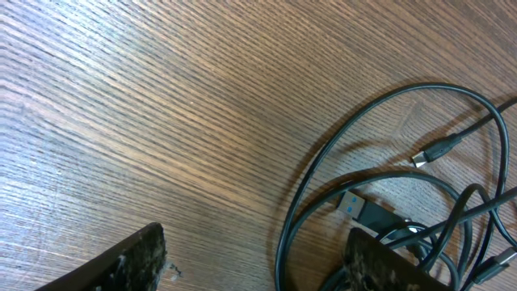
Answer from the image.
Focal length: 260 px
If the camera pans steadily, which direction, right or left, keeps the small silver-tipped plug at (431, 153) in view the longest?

right

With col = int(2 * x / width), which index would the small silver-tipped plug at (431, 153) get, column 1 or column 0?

column 1

